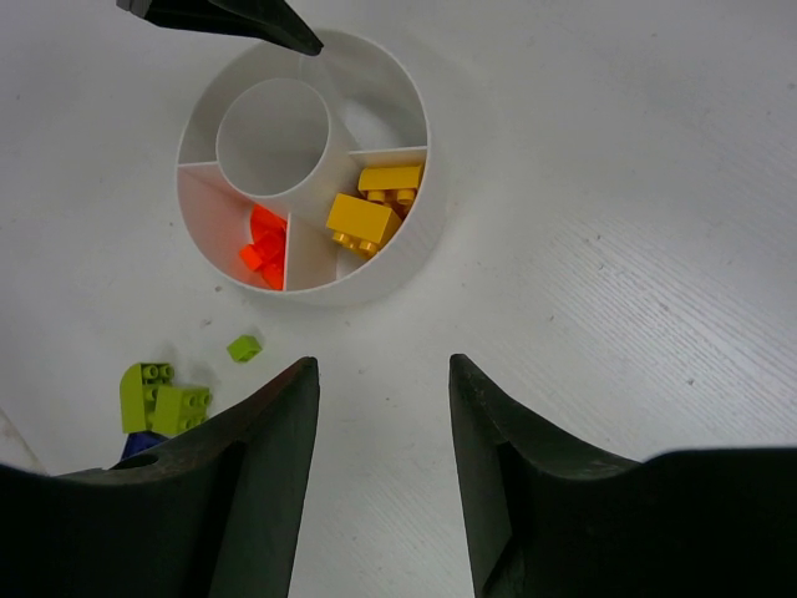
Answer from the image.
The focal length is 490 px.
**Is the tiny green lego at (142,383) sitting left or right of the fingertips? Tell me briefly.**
From what I can see, left.

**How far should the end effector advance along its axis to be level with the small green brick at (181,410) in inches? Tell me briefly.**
The small green brick at (181,410) is 2.9 inches ahead.

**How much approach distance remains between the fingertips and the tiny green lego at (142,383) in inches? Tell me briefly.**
Close to 3.7 inches.

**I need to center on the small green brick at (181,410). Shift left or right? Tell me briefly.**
My answer: left.

